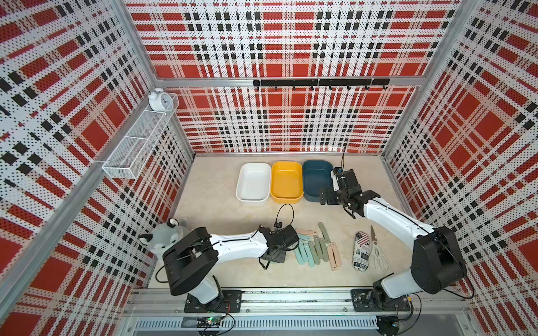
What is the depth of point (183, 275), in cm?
44.0
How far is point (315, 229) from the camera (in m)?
0.939
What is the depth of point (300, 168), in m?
1.093
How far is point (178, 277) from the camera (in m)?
0.435
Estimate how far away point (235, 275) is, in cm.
81.8
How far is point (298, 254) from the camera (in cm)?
85.5
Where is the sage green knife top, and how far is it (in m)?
(320, 224), 0.953 m
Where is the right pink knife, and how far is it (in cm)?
(335, 259), 84.0 cm
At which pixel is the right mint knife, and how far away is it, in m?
(312, 263), 0.835 m
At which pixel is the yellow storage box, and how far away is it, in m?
(286, 186), 1.085 m
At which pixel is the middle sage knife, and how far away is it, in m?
(317, 245), 0.881 m
